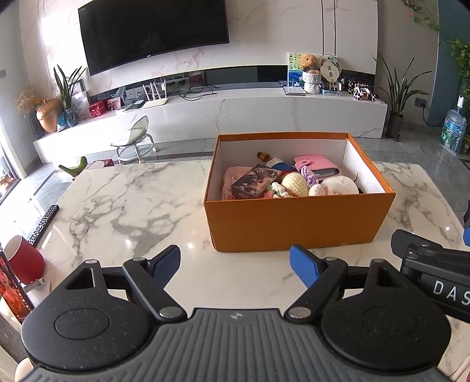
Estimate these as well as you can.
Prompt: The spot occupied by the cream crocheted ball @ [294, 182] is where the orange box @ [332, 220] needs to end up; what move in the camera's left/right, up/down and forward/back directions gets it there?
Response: Left 5.7 cm, up 5.8 cm, forward 1.3 cm

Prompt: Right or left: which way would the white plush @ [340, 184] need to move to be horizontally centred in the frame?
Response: Left

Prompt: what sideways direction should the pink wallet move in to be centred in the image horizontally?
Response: Left

